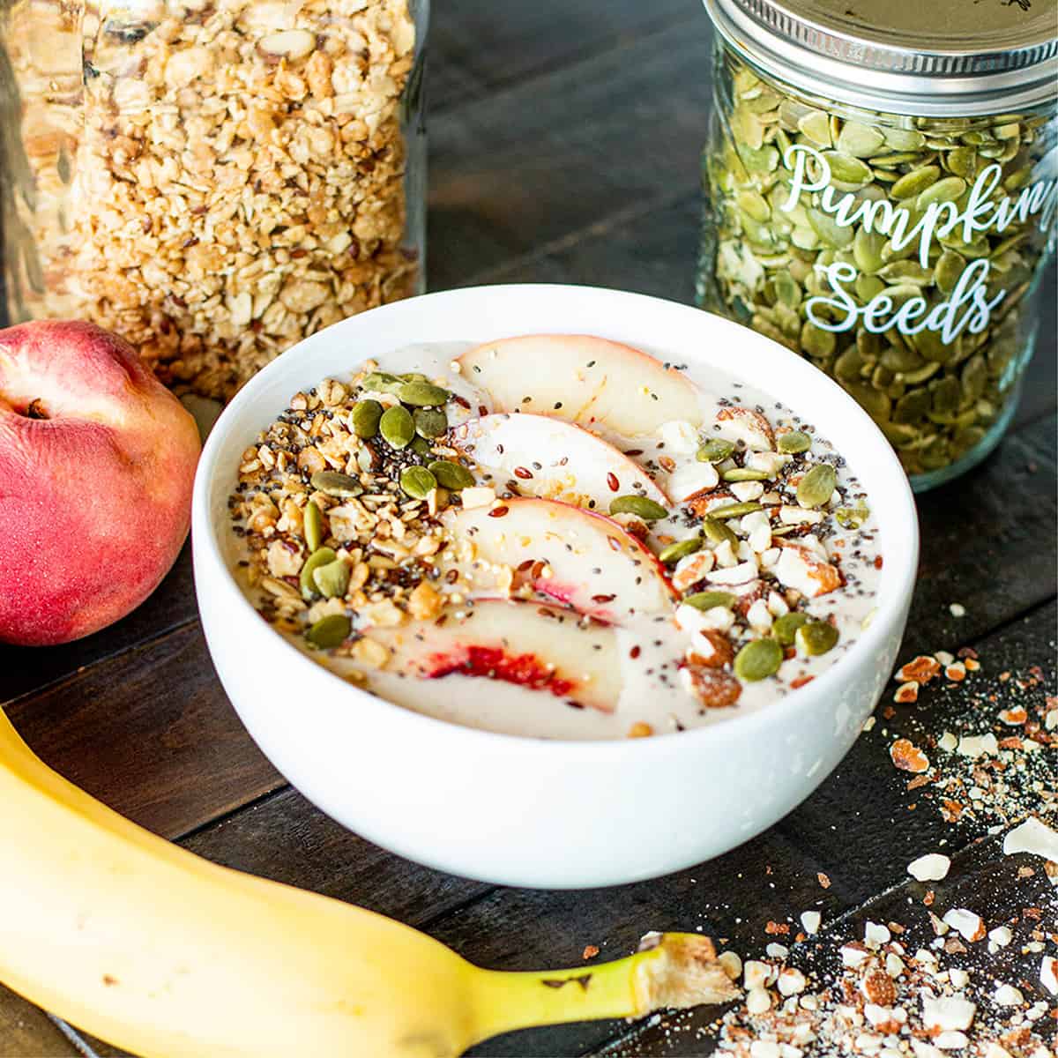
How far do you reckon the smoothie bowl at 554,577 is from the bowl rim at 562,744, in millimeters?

It's about 55 millimeters.

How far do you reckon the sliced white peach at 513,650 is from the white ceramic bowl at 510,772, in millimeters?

It's about 34 millimeters.

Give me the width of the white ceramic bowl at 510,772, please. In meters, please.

About 0.140 meters, judging by the image.

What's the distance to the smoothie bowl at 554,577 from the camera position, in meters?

That's 0.499 meters.

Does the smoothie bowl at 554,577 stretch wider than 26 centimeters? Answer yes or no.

no

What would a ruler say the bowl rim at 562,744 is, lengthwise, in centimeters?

I'd say 14.9 centimeters.

